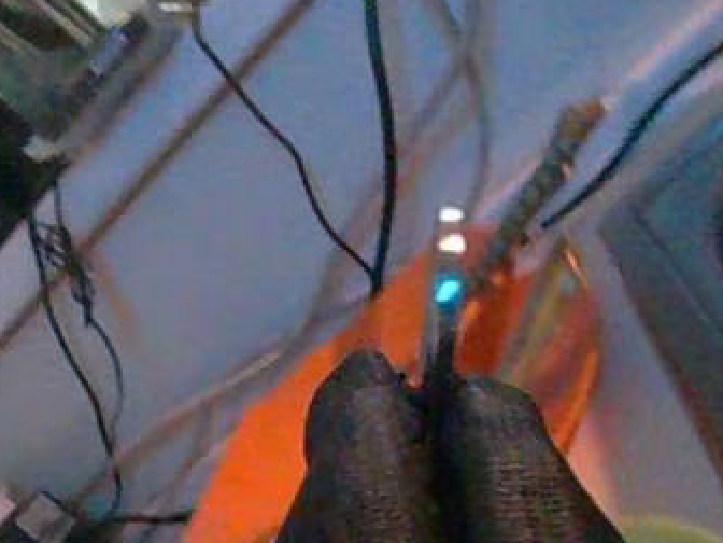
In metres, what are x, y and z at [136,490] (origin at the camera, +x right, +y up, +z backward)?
(-0.170, -0.166, -0.636)

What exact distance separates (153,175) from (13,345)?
0.18 m

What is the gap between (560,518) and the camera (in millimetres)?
67

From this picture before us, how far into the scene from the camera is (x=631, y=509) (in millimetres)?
260

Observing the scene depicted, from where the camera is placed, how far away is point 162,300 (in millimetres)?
591

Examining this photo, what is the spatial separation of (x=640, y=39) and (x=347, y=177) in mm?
186

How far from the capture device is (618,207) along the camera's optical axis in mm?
467

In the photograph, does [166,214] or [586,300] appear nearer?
[586,300]

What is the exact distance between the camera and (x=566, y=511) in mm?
68

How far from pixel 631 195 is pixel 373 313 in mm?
153

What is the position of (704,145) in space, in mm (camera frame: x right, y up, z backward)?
(176, 63, -448)

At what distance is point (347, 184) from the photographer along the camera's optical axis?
53.9 centimetres

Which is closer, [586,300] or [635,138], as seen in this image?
[586,300]

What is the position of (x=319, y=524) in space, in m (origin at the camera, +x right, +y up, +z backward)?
(-0.003, -0.020, -0.067)

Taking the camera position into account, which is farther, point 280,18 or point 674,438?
point 280,18

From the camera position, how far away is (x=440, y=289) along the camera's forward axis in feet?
0.30

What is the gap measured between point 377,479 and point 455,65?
0.47 metres

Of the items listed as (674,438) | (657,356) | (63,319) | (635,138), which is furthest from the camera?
(63,319)

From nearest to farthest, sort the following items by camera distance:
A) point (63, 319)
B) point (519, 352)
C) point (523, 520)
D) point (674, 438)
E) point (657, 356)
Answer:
1. point (523, 520)
2. point (674, 438)
3. point (657, 356)
4. point (519, 352)
5. point (63, 319)

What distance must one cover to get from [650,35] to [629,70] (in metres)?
0.02

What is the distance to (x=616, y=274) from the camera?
411 millimetres

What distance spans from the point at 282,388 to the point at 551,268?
155 mm

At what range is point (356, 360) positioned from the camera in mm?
99
